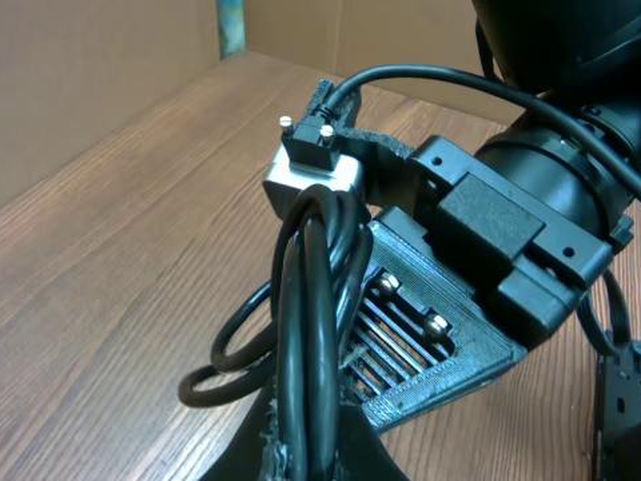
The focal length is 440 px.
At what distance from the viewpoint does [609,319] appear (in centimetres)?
51.6

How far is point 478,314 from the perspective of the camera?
0.447 feet

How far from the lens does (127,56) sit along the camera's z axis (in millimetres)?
679

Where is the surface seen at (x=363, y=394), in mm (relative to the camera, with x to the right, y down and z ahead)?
(14, 50, 140)

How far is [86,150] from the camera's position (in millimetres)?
666

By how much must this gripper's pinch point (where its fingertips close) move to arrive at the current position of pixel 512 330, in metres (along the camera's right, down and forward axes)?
(0.060, -0.007, 0.036)

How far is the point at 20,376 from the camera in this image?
0.42 meters

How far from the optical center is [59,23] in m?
0.56

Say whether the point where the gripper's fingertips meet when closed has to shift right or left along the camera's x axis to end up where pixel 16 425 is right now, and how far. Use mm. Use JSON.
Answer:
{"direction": "left", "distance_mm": 275}

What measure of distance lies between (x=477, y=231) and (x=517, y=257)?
13 mm

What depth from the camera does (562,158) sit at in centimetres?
15.2

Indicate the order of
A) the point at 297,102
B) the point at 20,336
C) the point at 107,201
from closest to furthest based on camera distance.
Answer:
the point at 20,336, the point at 107,201, the point at 297,102

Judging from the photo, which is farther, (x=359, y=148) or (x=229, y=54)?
(x=229, y=54)

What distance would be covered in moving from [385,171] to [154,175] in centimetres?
53.6

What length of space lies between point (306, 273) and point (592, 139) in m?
0.12

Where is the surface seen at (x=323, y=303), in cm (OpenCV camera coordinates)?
(0.1, 1.2, 8.4)

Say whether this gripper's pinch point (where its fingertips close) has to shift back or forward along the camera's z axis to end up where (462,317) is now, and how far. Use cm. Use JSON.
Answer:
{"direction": "forward", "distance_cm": 4.2}

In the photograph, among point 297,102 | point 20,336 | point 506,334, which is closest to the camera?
point 506,334

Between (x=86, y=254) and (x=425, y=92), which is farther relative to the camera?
(x=425, y=92)

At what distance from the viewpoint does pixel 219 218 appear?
584 mm

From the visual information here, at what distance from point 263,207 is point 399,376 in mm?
484

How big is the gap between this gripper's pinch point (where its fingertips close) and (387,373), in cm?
5.3

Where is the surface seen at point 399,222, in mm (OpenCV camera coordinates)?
(28, -6, 152)

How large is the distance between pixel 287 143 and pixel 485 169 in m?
0.08

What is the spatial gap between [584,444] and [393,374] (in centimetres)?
38.7

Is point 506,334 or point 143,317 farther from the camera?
point 143,317

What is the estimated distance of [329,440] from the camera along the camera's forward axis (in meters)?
0.07
